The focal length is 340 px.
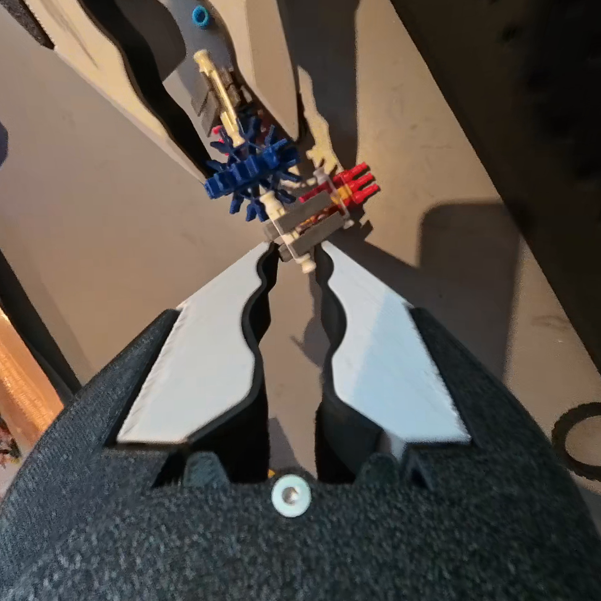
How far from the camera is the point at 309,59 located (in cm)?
17.1

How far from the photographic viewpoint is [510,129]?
0.146 meters

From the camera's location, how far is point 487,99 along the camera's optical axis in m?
0.145

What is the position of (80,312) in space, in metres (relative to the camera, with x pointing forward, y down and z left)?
(0.248, 0.007, 0.162)

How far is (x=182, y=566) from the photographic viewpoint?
0.152ft

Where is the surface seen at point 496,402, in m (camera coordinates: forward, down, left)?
(0.071, 0.021, -0.040)

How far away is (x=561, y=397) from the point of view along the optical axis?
19.2cm

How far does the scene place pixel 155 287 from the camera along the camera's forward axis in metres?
0.229

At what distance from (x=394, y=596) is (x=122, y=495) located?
43 millimetres

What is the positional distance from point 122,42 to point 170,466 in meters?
0.121

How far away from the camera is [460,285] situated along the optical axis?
18.7cm

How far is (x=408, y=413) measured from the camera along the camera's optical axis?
0.227 feet

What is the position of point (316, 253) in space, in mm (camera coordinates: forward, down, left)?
(135, -20, -6)

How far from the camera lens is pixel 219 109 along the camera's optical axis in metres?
0.119

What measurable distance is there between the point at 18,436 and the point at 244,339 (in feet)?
1.006
